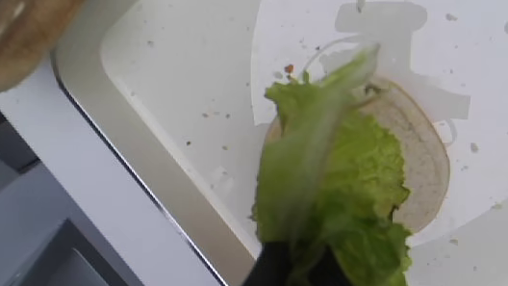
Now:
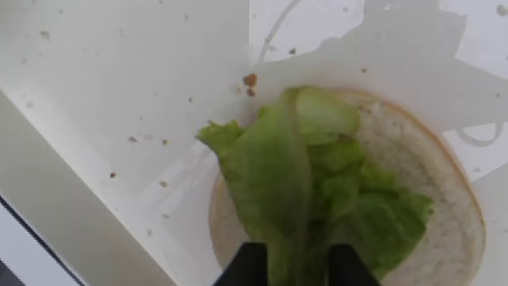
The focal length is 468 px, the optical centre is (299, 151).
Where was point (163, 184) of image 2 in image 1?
[224, 148]
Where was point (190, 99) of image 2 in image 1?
[248, 84]
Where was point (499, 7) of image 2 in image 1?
[447, 14]
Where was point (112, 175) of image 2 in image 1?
[188, 143]
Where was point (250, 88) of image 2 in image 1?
[289, 74]
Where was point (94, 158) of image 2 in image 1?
[176, 131]
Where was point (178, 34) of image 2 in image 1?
[241, 39]
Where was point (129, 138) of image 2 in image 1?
[202, 114]
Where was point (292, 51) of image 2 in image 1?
[317, 48]
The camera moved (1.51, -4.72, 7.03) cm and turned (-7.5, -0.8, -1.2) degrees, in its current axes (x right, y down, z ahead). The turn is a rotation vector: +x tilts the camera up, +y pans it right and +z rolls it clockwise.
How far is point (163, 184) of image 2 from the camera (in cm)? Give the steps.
Match in image 1: (224, 148)
Lens distortion: small
Corrected for the turn = (224, 148) rotated by (7.5, 0.8, 1.2) degrees = (231, 85)
Disparity in y = 85 - 184 = -99 px
Pixels from centre = 85 - 151 = -66 px
Depth = (focal length * move down - pixels from centre * move ahead) / disparity = (468 * (-4.72) - (-66) * 7.03) / (-99) = (-2208.96 - (-463.98)) / (-99) = -1744.98 / (-99) = 17.6 cm
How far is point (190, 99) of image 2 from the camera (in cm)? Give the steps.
Match in image 1: (248, 84)
Lens distortion: small
Corrected for the turn = (248, 84) rotated by (7.5, 0.8, 1.2) degrees = (255, 19)
Disparity in y = 19 - 99 = -80 px
Pixels from centre = 19 - 151 = -132 px
Depth = (focal length * move down - pixels from centre * move ahead) / disparity = (468 * (-4.72) - (-132) * 7.03) / (-80) = (-2208.96 - (-927.96)) / (-80) = -1281 / (-80) = 16.0 cm
